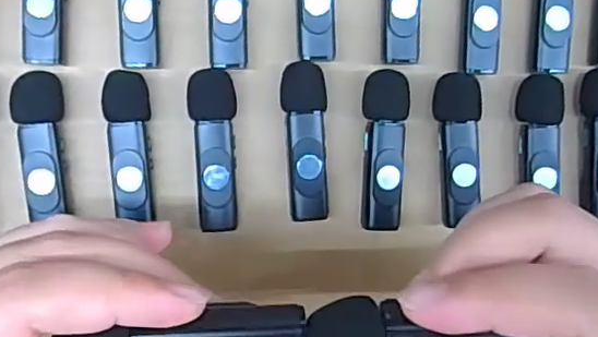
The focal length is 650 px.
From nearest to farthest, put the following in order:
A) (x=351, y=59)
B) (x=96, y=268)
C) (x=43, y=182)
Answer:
1. (x=96, y=268)
2. (x=43, y=182)
3. (x=351, y=59)

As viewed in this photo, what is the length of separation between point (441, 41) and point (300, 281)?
0.12 m

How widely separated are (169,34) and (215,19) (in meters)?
0.03

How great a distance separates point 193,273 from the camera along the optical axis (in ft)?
0.89

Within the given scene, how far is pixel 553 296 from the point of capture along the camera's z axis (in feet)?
0.52

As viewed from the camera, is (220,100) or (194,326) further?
(220,100)

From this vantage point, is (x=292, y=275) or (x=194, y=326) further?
(x=292, y=275)

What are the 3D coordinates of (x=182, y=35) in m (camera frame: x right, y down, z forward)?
(-0.049, -0.056, 0.274)

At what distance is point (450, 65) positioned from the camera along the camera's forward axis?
0.28 metres

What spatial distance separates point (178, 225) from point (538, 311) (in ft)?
0.52

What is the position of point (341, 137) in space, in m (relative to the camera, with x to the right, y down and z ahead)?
(0.018, -0.013, 0.281)

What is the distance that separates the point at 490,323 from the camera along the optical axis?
0.16 meters

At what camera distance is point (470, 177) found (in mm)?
269

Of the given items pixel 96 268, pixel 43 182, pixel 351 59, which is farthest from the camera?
pixel 351 59

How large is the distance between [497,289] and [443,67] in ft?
0.47

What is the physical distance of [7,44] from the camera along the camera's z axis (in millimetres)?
270

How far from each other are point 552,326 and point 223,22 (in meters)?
0.17

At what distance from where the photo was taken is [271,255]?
276 mm

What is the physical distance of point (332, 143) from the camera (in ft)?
0.92

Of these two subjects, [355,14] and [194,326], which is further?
[355,14]

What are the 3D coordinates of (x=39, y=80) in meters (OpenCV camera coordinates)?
(-0.102, -0.035, 0.257)

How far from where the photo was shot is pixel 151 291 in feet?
0.53

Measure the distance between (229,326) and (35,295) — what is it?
0.05m
